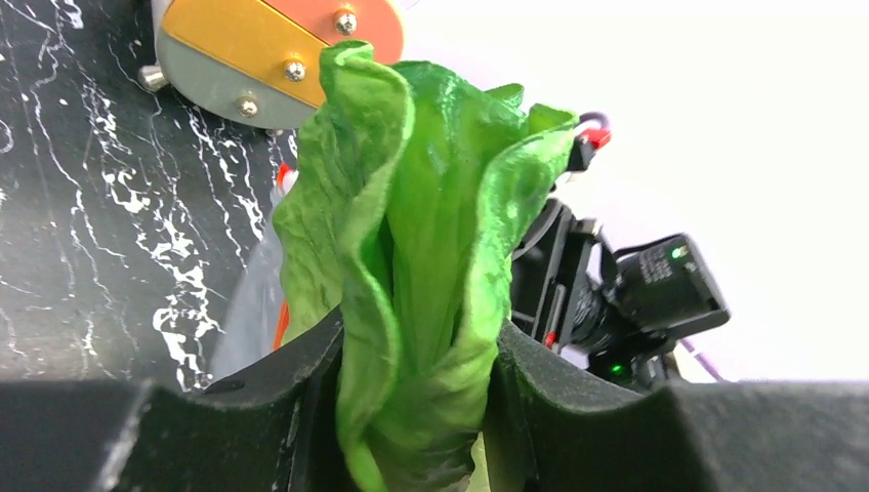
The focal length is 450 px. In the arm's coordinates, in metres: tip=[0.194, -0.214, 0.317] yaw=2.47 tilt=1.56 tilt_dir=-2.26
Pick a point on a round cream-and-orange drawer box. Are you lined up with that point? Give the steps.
Round cream-and-orange drawer box: at (266, 52)
Where the gripper would land if lowered vertically: (34, 445)
Offset right in the image ≈ -0.019 m, ignoring height (the point only appears right of the landing spot because of the viewpoint)
Offset up in the image ≈ 0.336 m
Image right, in the arm's axes = (cos(yaw), sin(yaw)) = (cos(2.47), sin(2.47)) = (-0.783, 0.622)
Image up, in the arm's axes = (-sin(yaw), cos(yaw)) = (-0.622, -0.783)
Move = offset right × image right + offset up × image up = -0.019 × (-0.783, 0.622) + 0.336 × (-0.622, -0.783) = (-0.194, -0.275) m
Target = tip + move = (0.194, -0.214) + (-0.194, -0.275) = (0.000, -0.489) m
Distance to move = √((-0.194)² + (-0.275)²) = 0.337 m
Lined up (within 0.02 m)? 0.337 ≥ 0.02, so no
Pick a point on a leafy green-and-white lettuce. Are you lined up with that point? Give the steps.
Leafy green-and-white lettuce: at (420, 236)
Where the gripper would land if lowered vertically: (34, 445)
Offset right in the image ≈ -0.053 m, ignoring height (the point only appears right of the landing spot because of the viewpoint)
Offset up in the image ≈ -0.026 m, ignoring height (the point only appears above the landing spot because of the viewpoint)
Image right, in the arm's axes = (cos(yaw), sin(yaw)) = (cos(2.47), sin(2.47)) = (-0.783, 0.622)
Image up, in the arm's axes = (-sin(yaw), cos(yaw)) = (-0.622, -0.783)
Move = offset right × image right + offset up × image up = -0.053 × (-0.783, 0.622) + (-0.026) × (-0.622, -0.783) = (0.058, -0.013) m
Target = tip + move = (0.194, -0.214) + (0.058, -0.013) = (0.252, -0.227) m
Distance to move = √(0.058² + (-0.013)²) = 0.059 m
Lined up (within 0.02 m)? 0.059 ≥ 0.02, so no
